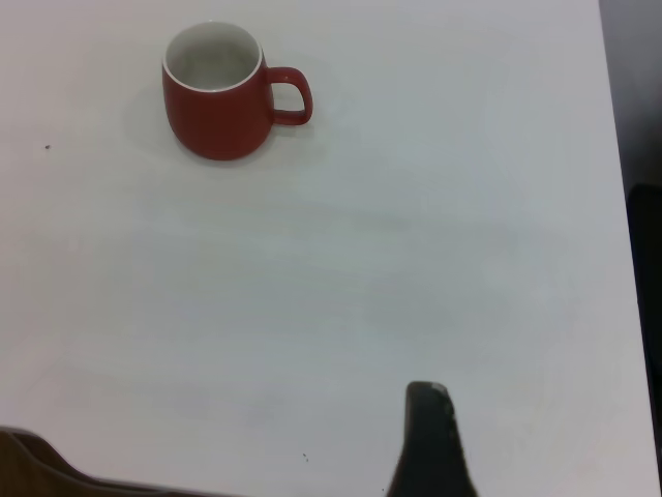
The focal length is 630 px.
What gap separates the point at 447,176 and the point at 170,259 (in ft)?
0.826

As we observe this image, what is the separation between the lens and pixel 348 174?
560mm

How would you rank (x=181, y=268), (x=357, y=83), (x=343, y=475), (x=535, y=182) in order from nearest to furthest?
(x=343, y=475), (x=181, y=268), (x=535, y=182), (x=357, y=83)

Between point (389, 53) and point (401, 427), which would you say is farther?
point (389, 53)

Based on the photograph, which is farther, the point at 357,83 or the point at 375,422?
the point at 357,83

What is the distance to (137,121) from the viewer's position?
22.78 inches

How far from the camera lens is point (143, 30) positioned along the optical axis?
63.2 cm

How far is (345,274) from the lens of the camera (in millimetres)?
514

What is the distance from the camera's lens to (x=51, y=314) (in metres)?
0.488

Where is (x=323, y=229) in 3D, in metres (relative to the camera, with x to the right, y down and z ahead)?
(-0.002, -0.021, 0.533)

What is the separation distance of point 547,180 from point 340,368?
25.7 centimetres

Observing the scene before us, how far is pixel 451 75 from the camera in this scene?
24.42 inches

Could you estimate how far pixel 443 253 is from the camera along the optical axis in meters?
0.527

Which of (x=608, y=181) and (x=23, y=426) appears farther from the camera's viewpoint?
(x=608, y=181)

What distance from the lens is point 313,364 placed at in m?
0.477

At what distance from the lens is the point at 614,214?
1.806 ft

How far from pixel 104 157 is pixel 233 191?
0.119 meters

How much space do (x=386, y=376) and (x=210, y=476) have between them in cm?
14.4

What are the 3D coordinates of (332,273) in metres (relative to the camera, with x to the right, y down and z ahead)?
(0.006, 0.016, 0.514)

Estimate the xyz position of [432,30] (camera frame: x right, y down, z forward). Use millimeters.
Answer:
(110, -228, 648)

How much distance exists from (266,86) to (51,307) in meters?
0.247

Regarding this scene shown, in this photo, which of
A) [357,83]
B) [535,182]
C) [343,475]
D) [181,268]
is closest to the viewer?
[343,475]

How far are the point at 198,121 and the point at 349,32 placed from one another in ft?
0.706
